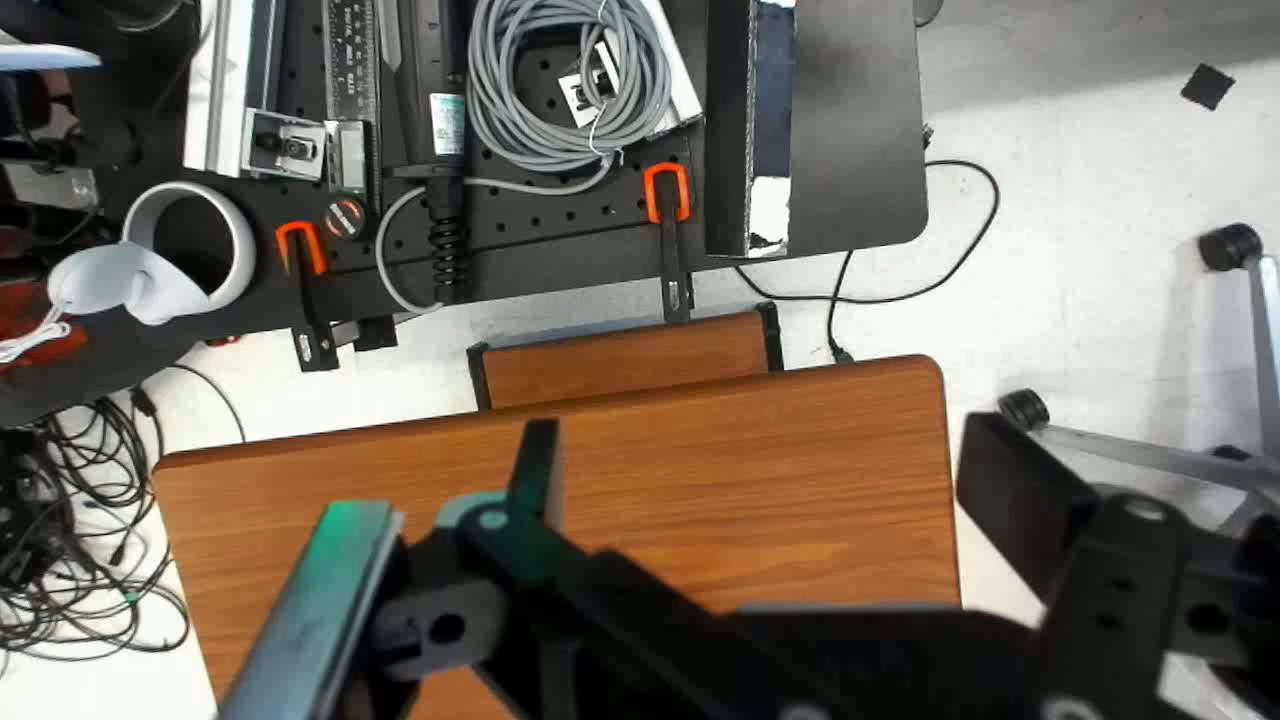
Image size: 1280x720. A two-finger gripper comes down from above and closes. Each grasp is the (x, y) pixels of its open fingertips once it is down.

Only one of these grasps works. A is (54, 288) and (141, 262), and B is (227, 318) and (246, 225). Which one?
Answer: A

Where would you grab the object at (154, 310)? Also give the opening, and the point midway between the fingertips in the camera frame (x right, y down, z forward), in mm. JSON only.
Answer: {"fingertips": [[214, 224], [258, 320]], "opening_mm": 75, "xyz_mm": [-302, -67, 550]}

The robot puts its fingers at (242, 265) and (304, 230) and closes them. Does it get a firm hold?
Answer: No

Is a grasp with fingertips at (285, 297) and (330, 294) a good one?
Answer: Yes

